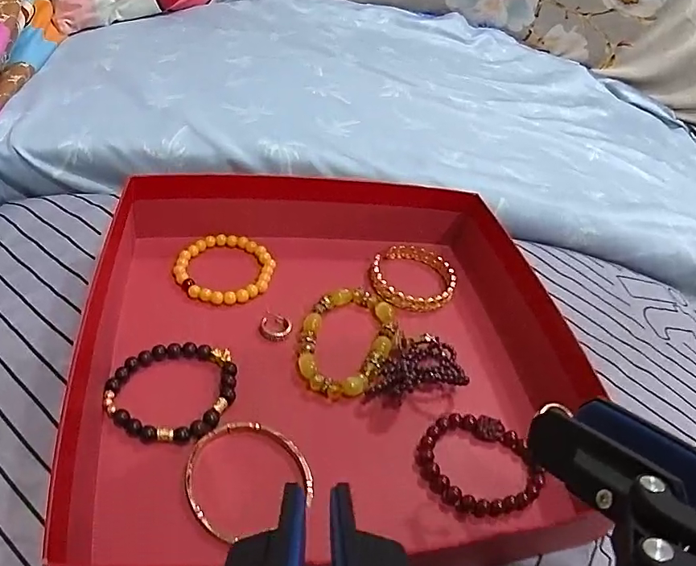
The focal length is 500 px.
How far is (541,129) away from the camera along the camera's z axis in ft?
1.853

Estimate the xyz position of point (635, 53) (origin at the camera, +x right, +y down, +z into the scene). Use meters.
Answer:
(0.708, -0.600, 0.987)

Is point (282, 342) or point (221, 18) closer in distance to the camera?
point (282, 342)

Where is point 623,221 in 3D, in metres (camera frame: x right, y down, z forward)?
(0.269, -0.070, 0.430)

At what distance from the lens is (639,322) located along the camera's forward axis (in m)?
0.358

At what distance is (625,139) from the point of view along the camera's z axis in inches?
28.38

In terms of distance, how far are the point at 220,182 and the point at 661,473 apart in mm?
281

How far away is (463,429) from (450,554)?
9.4 cm

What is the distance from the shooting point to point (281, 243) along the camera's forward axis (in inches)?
13.14

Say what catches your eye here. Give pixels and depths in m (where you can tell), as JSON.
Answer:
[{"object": "red tray", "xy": [74, 456], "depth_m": 0.159}, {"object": "light blue quilt", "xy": [358, 84], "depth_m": 0.539}, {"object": "rose-gold bangle", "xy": [248, 481]}, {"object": "small ring", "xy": [275, 325]}, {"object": "gold chain cuff", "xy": [413, 277]}]

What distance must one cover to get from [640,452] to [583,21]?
1188mm

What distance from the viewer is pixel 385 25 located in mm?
862

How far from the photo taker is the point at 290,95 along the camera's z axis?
18.69 inches

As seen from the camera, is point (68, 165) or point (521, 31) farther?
point (521, 31)

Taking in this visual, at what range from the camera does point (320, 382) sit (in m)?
0.242

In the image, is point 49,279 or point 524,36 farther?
point 524,36

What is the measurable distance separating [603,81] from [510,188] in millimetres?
886

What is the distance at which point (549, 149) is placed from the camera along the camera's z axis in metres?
0.524
